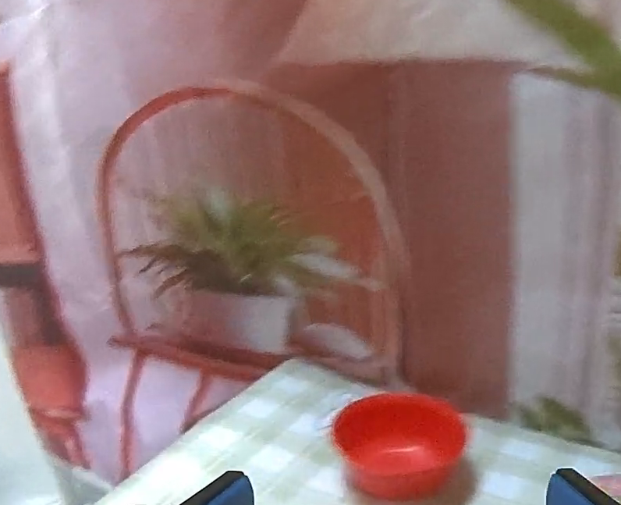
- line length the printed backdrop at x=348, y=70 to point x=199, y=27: 0.182 metres
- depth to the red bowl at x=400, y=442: 0.490 metres
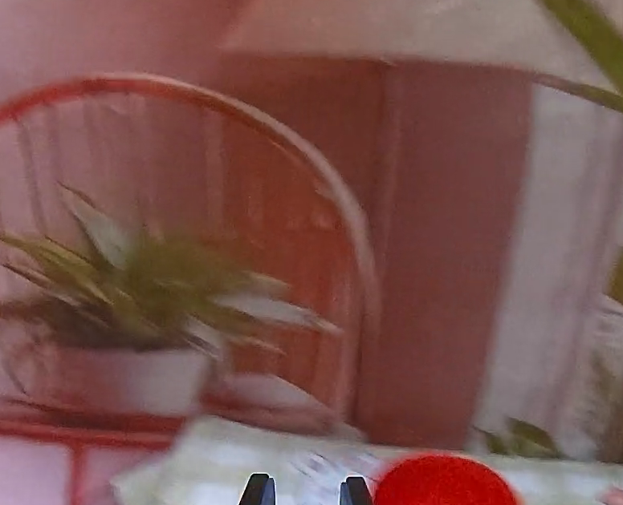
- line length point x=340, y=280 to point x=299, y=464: 0.165 metres
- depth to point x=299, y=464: 0.496 metres
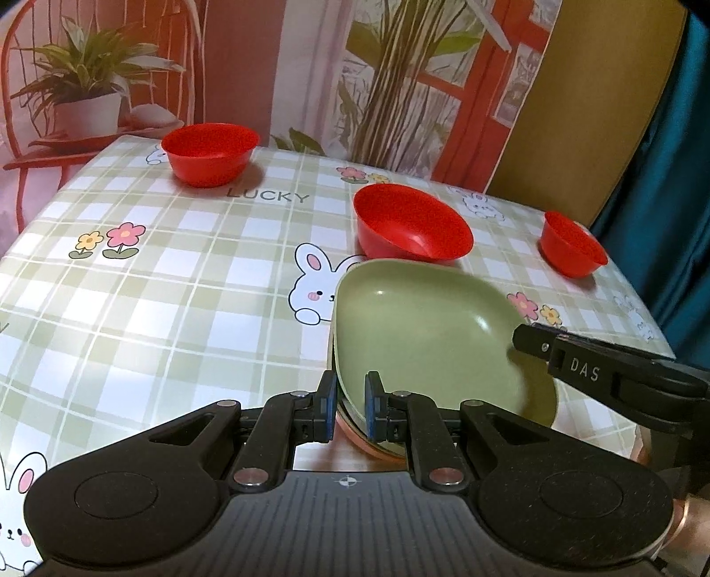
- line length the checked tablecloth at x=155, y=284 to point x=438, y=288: 0.213 metres
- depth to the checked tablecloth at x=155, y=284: 0.230 metres
